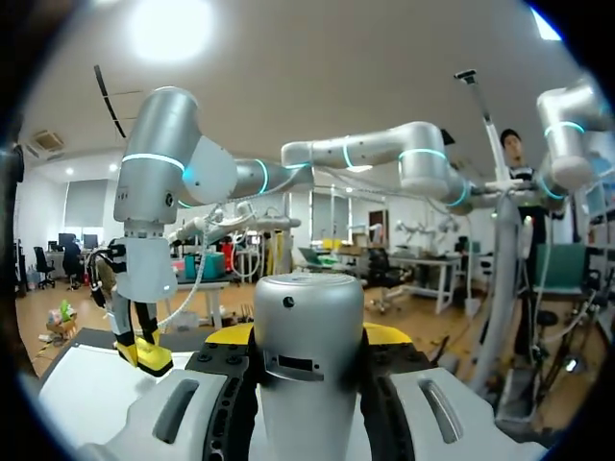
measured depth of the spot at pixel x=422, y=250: 117.5 inches.
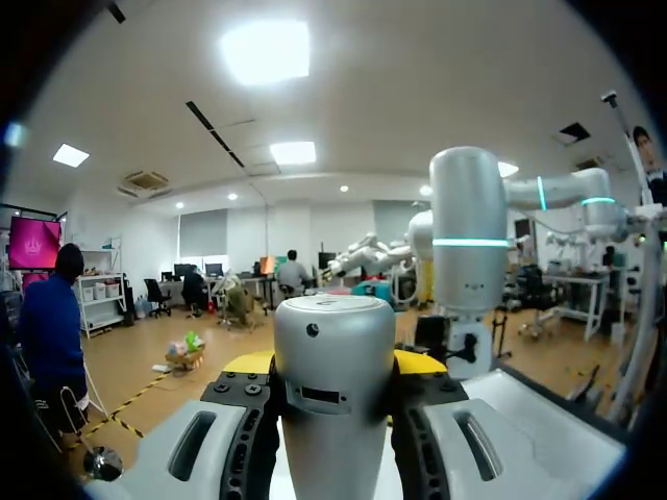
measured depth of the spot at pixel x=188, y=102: 51.3 inches.
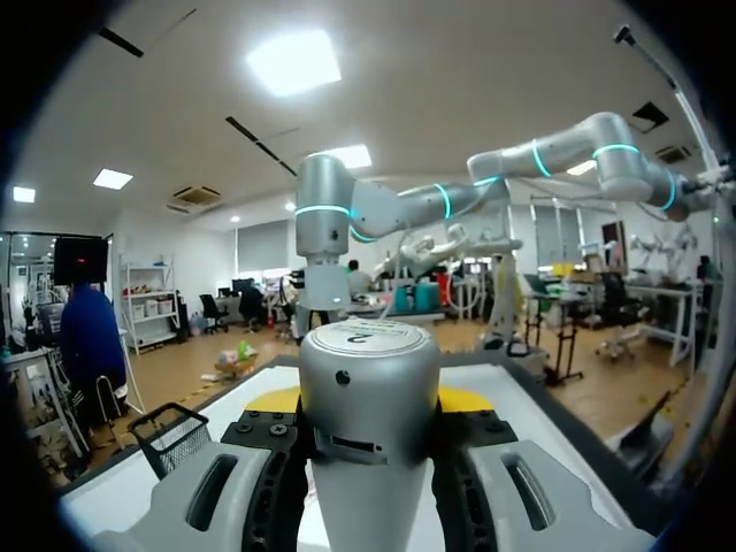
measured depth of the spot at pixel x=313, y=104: 69.8 inches.
